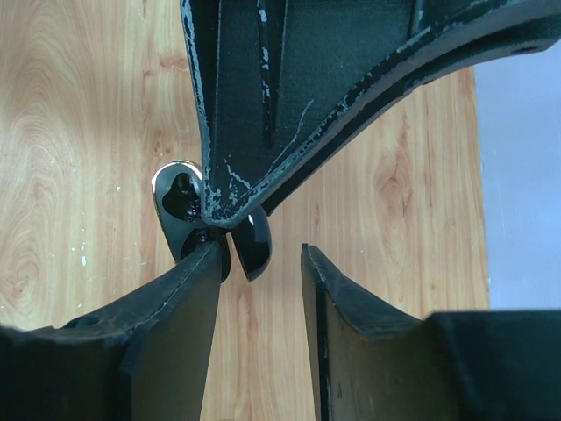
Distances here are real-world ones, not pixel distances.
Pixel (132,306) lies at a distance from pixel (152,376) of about 2 cm.
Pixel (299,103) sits 10 cm from the camera.
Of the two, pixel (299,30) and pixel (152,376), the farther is pixel (299,30).
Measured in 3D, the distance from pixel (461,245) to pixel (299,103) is 47 cm.
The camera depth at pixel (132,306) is 9 cm.
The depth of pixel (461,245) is 50 cm.
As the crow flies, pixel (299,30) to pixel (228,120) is 3 cm.
